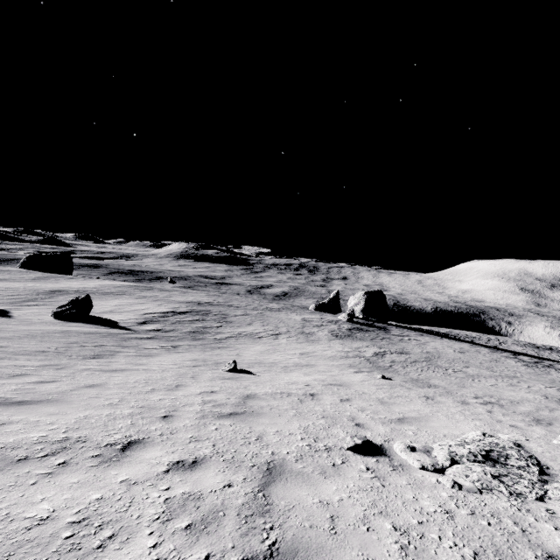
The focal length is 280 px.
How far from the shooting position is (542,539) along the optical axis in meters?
2.84

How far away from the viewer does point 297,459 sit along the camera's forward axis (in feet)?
14.0

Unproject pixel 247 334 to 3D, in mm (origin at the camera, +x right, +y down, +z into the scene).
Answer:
(-2888, 4813, 24641)

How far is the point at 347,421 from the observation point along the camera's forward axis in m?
6.52

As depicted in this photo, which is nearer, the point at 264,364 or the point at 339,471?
the point at 339,471

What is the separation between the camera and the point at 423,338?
35.1m

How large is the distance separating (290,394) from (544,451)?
19.4 ft

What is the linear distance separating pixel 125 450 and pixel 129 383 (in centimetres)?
444

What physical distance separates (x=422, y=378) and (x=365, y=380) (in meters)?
3.59

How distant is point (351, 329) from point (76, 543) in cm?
3328

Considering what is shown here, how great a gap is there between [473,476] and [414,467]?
770 millimetres

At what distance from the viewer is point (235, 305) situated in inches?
1718

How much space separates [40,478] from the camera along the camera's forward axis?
314cm

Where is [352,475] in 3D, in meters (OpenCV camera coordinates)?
(1.01, 2.74, 3.92)

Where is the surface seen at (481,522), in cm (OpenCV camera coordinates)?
(220, 265, 306)

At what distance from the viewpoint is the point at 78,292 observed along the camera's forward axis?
136 ft

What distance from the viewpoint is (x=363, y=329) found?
116 feet

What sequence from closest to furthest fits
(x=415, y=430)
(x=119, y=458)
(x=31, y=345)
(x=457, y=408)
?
(x=119, y=458), (x=415, y=430), (x=457, y=408), (x=31, y=345)

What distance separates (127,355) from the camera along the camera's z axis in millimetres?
13211

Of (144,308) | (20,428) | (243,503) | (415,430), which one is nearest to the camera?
(243,503)

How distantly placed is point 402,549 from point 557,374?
25.4 m

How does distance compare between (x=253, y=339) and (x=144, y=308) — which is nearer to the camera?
(x=253, y=339)
